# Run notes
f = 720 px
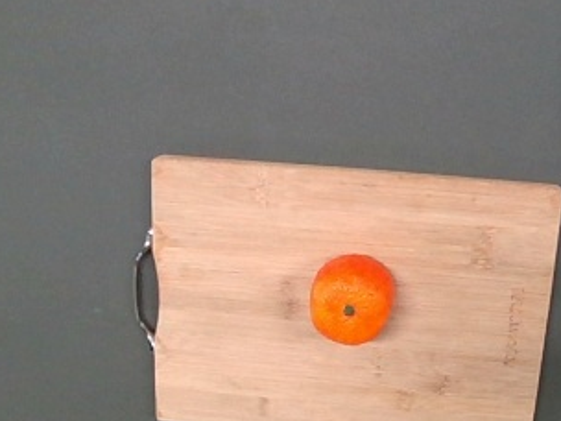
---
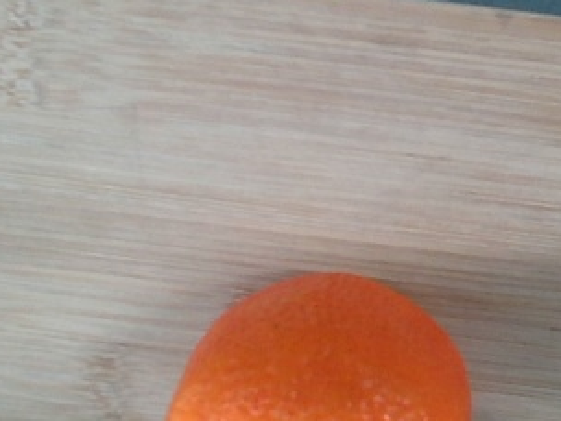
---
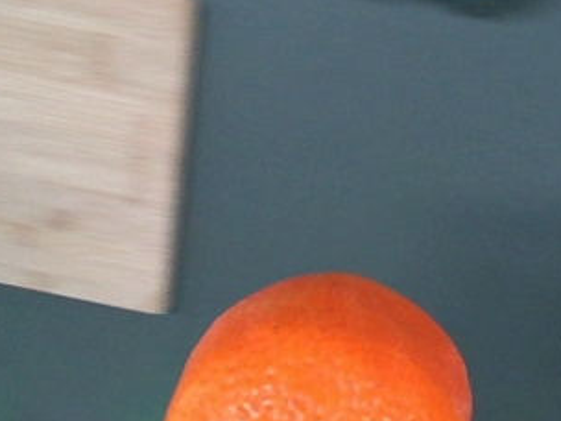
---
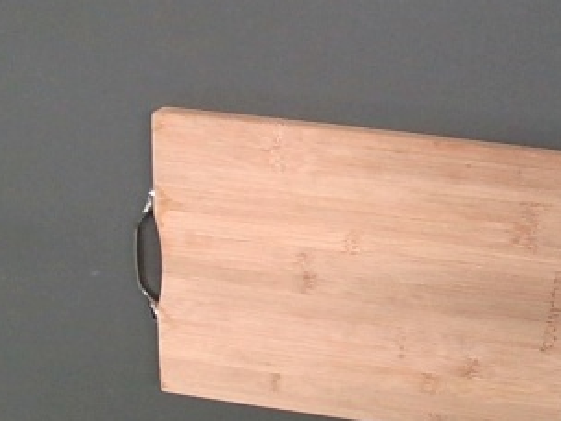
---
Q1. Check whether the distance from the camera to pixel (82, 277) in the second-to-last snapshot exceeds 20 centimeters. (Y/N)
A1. Y

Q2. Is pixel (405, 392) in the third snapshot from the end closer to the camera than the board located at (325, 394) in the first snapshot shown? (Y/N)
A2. Y

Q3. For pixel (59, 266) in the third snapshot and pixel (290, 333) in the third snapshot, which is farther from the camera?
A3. pixel (59, 266) in the third snapshot

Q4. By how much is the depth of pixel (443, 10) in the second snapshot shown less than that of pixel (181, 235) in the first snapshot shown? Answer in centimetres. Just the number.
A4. 44.5

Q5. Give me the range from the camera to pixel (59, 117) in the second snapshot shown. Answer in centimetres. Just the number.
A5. 17.8

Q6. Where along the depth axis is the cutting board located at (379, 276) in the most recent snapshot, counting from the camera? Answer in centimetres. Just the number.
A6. 52.7

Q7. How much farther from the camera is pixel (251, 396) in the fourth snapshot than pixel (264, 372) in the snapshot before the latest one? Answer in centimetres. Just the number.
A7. 45.5

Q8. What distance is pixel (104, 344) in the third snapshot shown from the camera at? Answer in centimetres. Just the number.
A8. 59.0

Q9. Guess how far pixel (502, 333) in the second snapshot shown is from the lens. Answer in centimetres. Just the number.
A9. 17.0

